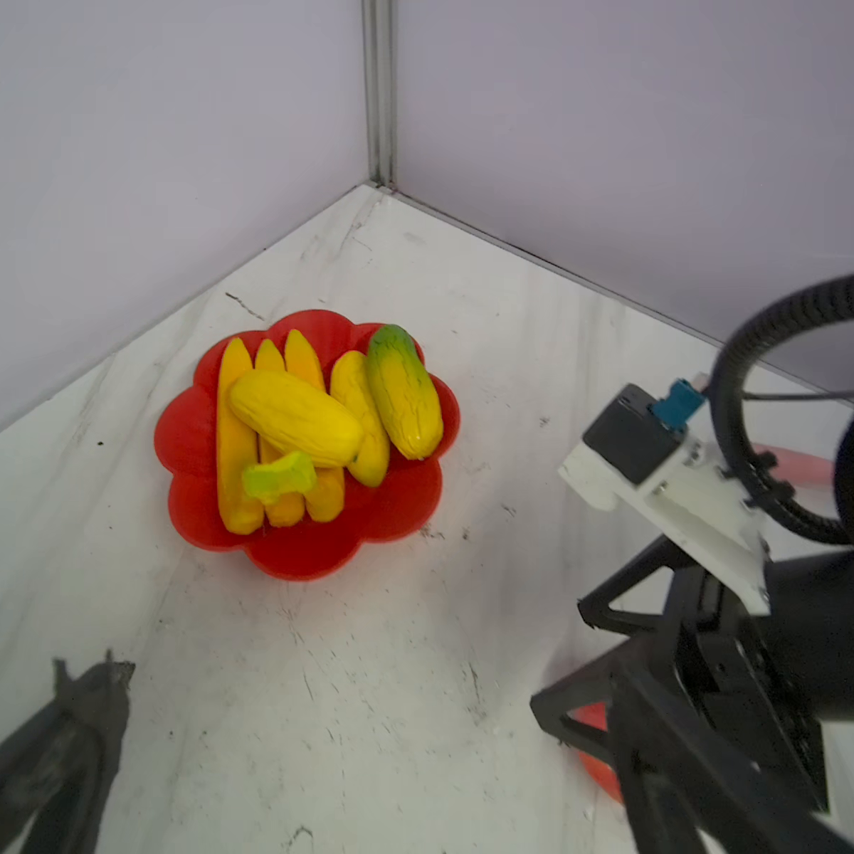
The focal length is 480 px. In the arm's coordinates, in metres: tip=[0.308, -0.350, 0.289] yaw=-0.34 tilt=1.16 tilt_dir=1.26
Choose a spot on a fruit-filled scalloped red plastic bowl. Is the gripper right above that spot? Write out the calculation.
Fruit-filled scalloped red plastic bowl: pixel (302, 553)
Spot straight below the gripper: (386, 800)
Offset right in the picture ≈ -0.057 m
Offset up in the picture ≈ 0.134 m
Picture right, in the arm's axes = (cos(yaw), sin(yaw)) = (cos(-0.34), sin(-0.34)) = (0.943, -0.333)
Picture up, in the arm's axes = (-sin(yaw), cos(yaw)) = (0.333, 0.943)
Move = offset right · picture right + offset up · picture up = -0.057 · (0.943, -0.333) + 0.134 · (0.333, 0.943) = (-0.009, 0.145) m
Target = tip + move = (0.308, -0.350) + (-0.009, 0.145) = (0.299, -0.205) m
Length of the move = √((-0.009)² + 0.145²) = 0.145 m
Lined up (within 0.02 m)? 0.145 ≥ 0.02, so no
